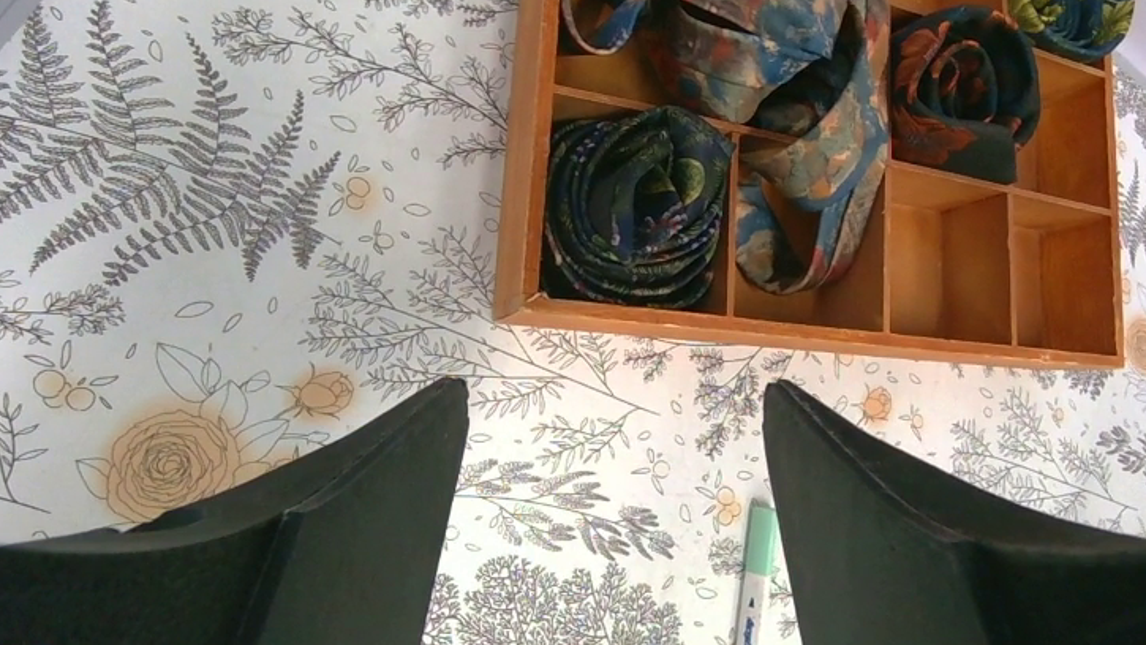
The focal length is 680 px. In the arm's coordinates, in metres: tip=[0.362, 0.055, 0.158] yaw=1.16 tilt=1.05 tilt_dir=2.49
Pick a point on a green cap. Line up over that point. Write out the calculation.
Green cap: pixel (759, 547)
Going straight down, the gripper lands at: (481, 394)
Offset right in the image ≈ 0.134 m
Offset up in the image ≈ -0.072 m
Image right, in the arm's axes = (cos(yaw), sin(yaw)) = (cos(1.16), sin(1.16)) = (0.399, 0.917)
Image up, in the arm's axes = (-sin(yaw), cos(yaw)) = (-0.917, 0.399)
Move = offset right · image right + offset up · image up = 0.134 · (0.399, 0.917) + (-0.072) · (-0.917, 0.399) = (0.119, 0.094) m
Goal = tip + move = (0.362, 0.055) + (0.119, 0.094) = (0.481, 0.149) m
Length of the move = √(0.119² + 0.094²) = 0.152 m
Lined up to begin with (within 0.02 m)? 0.152 ≥ 0.02, so no
